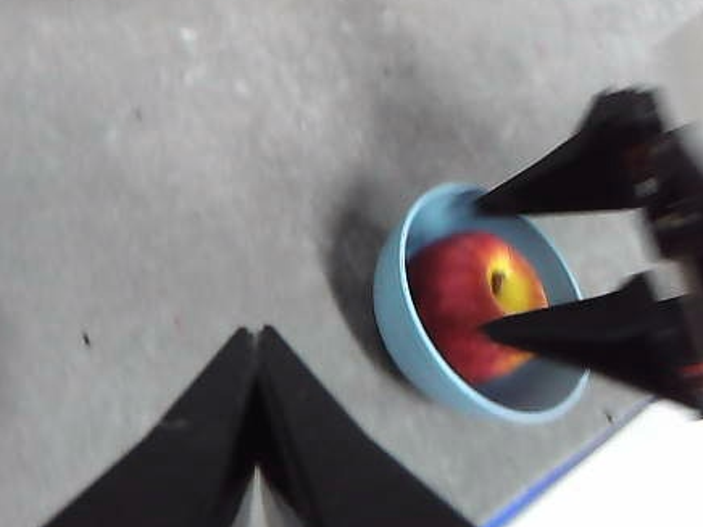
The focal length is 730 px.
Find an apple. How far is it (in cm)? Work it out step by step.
Pixel: (468, 281)
Opposite edges: (449, 237), (514, 368)
Size in pixels = √((514 − 449)² + (368 − 237)²) = 146 px
Physical size ≈ 7.0 cm
Depth = focal length × physical size / size in pixels = 730 × 7.0 / 146 = 35.0 cm
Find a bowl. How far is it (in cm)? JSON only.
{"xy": [540, 390], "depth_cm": 36.3}
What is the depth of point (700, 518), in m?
0.444
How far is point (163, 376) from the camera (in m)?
0.328
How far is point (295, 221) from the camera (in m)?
0.406
